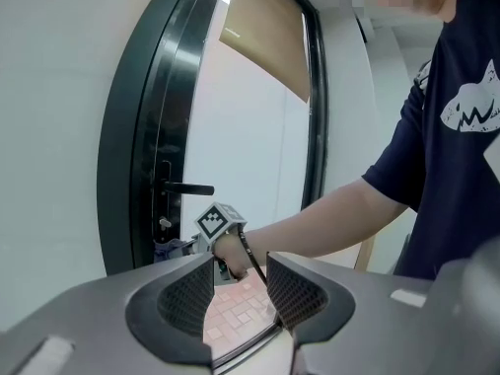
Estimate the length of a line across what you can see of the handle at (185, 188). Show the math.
Real span ~ 12.2 cm
Edges: (161, 186), (214, 192)
Span in the image = sqrt((214 - 161)**2 + (192 - 186)**2) = 53 px
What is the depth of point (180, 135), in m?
0.341
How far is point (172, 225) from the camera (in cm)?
35.3
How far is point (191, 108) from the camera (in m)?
0.352
